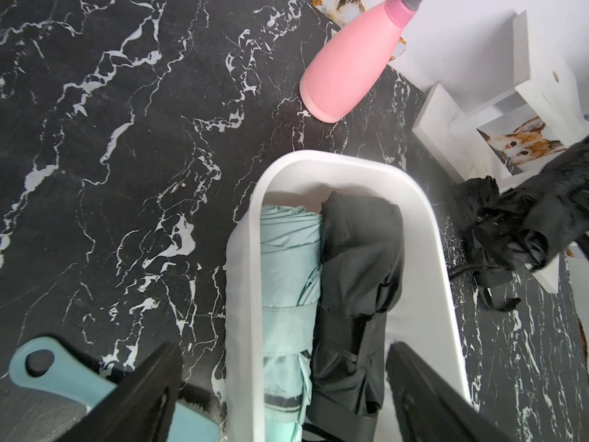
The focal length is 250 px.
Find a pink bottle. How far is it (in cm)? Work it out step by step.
Location: (346, 68)
Opposite edges: (336, 33), (383, 70)
Size in the image = √((383 - 336)² + (70 - 33)²) = 60 px
Actual size ≈ 6.6 cm
Distance = focal length × actual size / size in the image = 250 × 6.6 / 60 = 27.5 cm
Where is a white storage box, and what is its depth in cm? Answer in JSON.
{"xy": [299, 180], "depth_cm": 18.3}
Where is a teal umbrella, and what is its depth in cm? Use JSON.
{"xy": [290, 227], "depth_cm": 17.8}
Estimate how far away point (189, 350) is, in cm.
22.5
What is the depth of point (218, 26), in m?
0.32
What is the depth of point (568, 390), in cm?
47.9
